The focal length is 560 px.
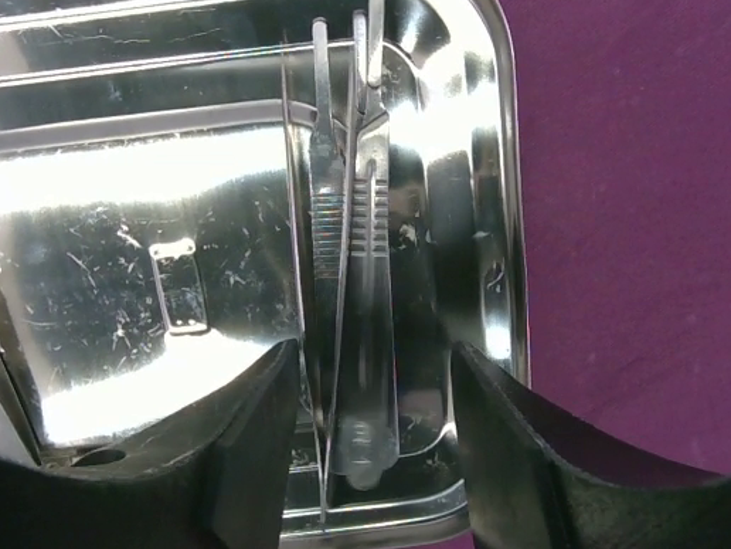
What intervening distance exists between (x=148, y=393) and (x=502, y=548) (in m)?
0.113

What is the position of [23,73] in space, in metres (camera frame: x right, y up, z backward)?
(-0.087, 0.051, -0.144)

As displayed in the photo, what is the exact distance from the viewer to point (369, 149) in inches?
5.80

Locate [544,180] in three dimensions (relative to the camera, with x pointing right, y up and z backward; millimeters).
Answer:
(49, 25, -151)

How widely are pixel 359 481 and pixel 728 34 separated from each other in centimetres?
16.0

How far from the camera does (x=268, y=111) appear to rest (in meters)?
0.146

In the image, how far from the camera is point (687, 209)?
0.152m

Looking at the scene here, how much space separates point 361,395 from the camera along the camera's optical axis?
160 mm

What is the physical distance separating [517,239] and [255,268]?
7.2 cm

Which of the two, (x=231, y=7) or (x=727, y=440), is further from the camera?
(x=727, y=440)

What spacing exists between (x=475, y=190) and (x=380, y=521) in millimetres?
103

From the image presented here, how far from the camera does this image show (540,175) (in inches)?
5.93

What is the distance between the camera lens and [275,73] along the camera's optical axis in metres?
0.144

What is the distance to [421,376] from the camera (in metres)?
0.160

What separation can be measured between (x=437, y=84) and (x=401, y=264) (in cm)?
4.8

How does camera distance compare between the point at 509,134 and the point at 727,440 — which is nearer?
the point at 509,134

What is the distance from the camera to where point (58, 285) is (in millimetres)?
155

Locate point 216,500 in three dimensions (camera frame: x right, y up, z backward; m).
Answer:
(-0.020, -0.030, -0.073)

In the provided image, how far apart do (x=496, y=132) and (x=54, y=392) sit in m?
0.144

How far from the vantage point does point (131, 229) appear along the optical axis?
0.499ft
